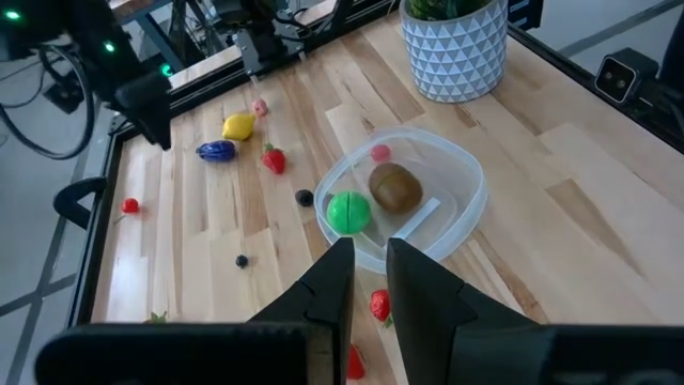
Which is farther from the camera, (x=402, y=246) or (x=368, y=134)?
(x=368, y=134)

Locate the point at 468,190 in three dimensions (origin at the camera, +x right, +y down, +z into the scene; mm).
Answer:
(145, -6, 403)

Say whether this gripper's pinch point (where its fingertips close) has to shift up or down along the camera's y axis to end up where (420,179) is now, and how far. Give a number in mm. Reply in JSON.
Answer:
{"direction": "up", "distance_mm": 40}

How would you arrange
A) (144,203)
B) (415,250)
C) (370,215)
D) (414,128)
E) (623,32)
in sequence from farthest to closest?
1. (623,32)
2. (144,203)
3. (414,128)
4. (370,215)
5. (415,250)

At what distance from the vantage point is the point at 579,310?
29.9 cm

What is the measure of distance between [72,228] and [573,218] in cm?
252.0

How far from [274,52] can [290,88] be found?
3.91 inches

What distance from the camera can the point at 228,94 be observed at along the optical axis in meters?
0.694

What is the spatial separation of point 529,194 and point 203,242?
418 mm

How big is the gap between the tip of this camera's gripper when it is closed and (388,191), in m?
0.279

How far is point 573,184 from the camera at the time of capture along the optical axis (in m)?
0.367

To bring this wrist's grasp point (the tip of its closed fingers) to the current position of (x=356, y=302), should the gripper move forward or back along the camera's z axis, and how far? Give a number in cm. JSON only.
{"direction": "forward", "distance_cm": 25.6}

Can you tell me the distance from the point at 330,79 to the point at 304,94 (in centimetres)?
5.5

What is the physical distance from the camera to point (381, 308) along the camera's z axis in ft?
1.078

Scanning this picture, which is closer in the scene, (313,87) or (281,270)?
(281,270)

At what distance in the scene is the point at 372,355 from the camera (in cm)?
33.0

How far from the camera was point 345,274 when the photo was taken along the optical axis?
7.9 cm

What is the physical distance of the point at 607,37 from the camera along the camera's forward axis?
1.646 m

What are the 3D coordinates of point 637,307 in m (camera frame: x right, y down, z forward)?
(0.247, 0.094, 0.288)

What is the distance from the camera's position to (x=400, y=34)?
2.075 ft

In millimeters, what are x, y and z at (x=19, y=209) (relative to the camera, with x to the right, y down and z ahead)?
(-2227, 90, 2348)

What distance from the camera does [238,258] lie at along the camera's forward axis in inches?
17.19

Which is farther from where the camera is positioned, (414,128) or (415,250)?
(414,128)

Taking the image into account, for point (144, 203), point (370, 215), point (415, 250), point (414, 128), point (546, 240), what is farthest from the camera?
point (144, 203)

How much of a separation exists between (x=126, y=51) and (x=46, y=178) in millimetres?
2848

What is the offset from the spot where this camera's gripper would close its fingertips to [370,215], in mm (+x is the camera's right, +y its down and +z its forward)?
(19, 3, 290)

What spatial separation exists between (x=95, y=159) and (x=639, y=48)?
10.628 feet
